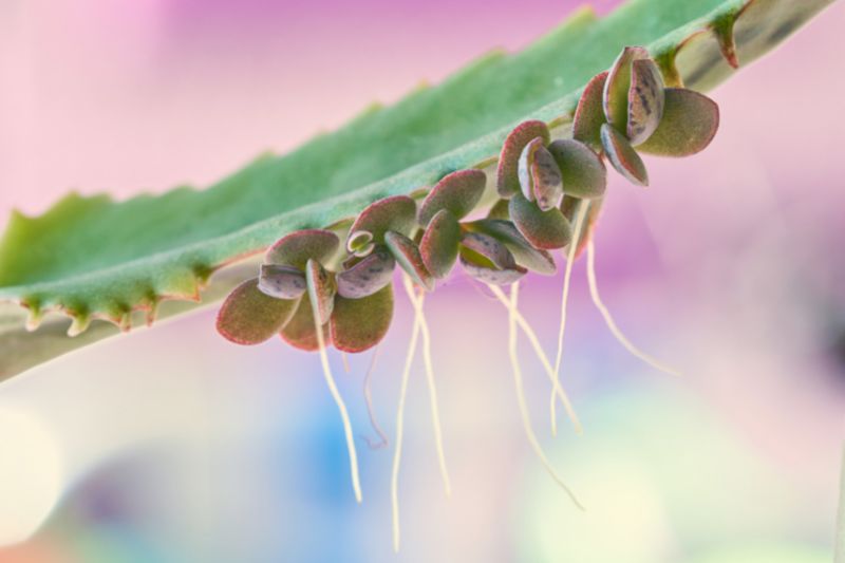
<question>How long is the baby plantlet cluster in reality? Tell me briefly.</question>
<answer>32 mm.</answer>
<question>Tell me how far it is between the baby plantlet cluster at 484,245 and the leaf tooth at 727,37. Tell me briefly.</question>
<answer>About 19 mm apart.</answer>
